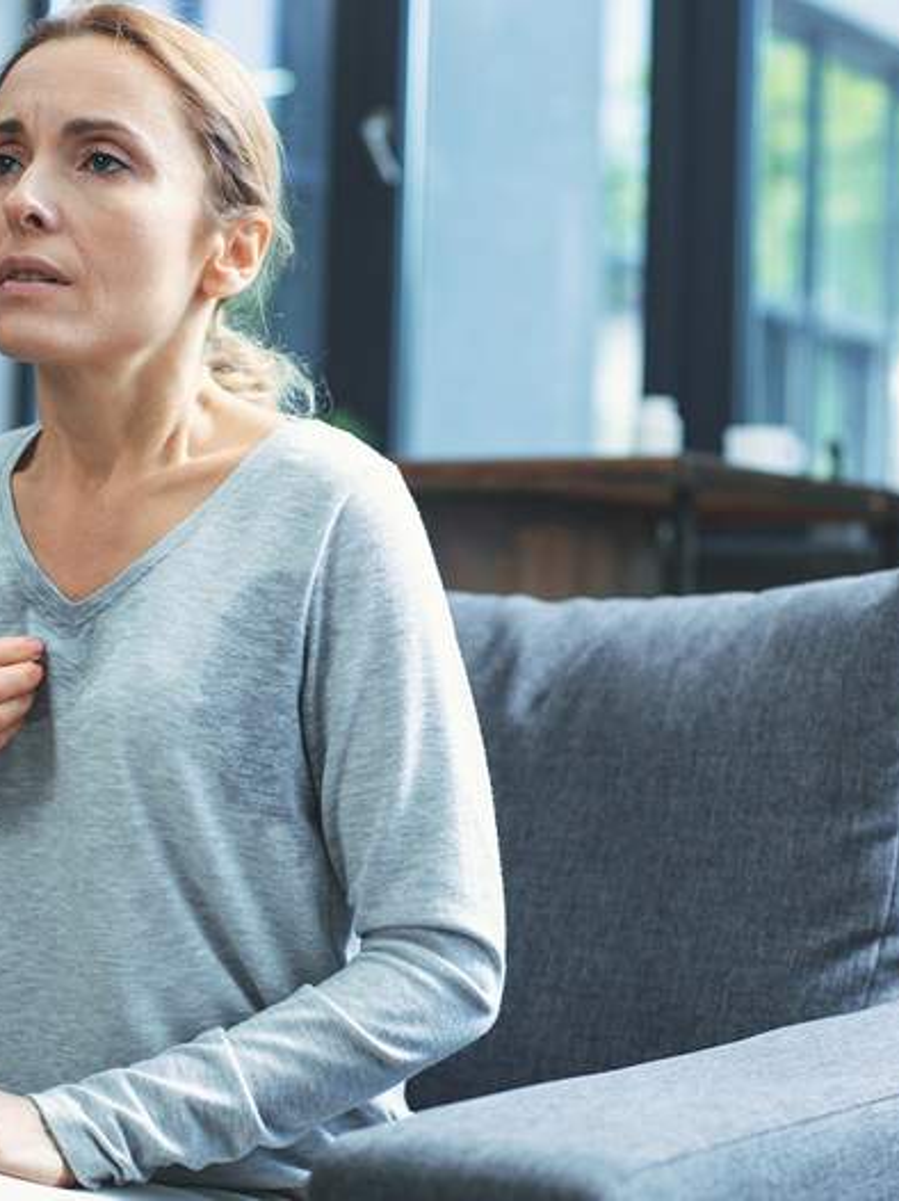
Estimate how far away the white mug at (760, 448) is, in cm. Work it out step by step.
Edge pixels: (722, 442), (808, 454)
Real span: about 13.4 cm
Span in pixels = sqrt((808 - 722)^2 + (454 - 442)^2) = 87 px
Focal length: about 2320 px
Depth = focal length * real span / span in pixels = 2320 * 13.4 / 87 = 357.3 cm
